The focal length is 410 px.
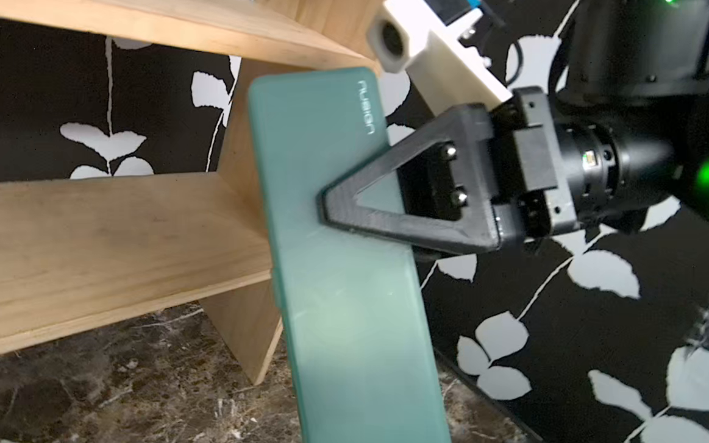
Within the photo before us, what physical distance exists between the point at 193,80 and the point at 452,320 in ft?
2.082

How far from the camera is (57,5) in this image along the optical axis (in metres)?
0.179

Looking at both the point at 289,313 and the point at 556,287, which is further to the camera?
the point at 556,287

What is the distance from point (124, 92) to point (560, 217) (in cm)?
55.2

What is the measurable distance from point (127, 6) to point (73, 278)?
0.220m

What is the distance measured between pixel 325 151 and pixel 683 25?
6.75 inches

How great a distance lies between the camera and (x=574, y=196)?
225 millimetres

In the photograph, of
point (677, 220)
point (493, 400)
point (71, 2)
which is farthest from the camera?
point (493, 400)

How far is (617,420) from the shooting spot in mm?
724

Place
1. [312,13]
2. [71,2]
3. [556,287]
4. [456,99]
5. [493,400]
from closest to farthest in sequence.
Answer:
[71,2] < [456,99] < [312,13] < [556,287] < [493,400]

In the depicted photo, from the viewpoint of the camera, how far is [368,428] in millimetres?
186

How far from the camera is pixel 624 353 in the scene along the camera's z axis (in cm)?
70.4

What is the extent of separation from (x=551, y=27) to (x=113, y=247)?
68.2 cm

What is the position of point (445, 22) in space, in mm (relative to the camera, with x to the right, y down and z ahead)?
(46, -98, 228)

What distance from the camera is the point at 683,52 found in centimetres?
21.7

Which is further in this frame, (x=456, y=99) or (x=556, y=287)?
(x=556, y=287)

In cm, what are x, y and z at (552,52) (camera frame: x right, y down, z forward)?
(29.6, -24.2, 68.8)

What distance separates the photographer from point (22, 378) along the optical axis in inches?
16.95

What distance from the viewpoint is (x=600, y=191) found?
0.232 m

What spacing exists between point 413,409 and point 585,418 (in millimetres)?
698

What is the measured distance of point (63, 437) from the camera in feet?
1.324

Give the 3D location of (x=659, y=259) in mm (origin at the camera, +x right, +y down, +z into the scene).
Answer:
(431, 53, 661)

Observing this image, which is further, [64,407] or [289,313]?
[64,407]
